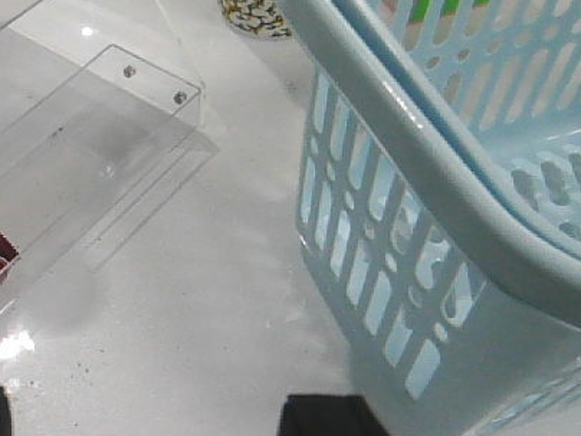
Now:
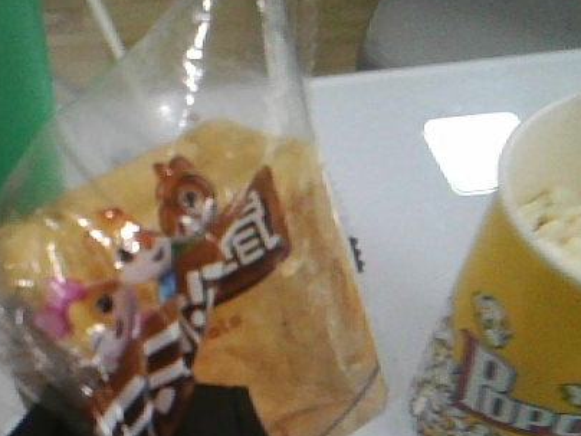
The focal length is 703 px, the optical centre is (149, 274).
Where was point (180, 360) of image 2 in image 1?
out of view
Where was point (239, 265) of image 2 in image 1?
out of view
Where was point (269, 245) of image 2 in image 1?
out of view
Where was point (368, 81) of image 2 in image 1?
out of view
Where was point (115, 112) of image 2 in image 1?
out of view
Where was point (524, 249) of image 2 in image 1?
out of view
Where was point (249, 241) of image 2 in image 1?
out of view
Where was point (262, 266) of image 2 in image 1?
out of view
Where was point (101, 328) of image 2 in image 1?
out of view
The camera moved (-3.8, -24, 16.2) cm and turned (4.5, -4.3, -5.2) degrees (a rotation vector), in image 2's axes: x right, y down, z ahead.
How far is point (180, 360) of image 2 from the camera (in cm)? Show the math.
Match in image 1: out of view, so can't triangulate
Estimated depth ≈ 9.9 cm
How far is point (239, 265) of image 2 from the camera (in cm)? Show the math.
Match in image 1: out of view, so can't triangulate
Estimated depth ≈ 11.0 cm
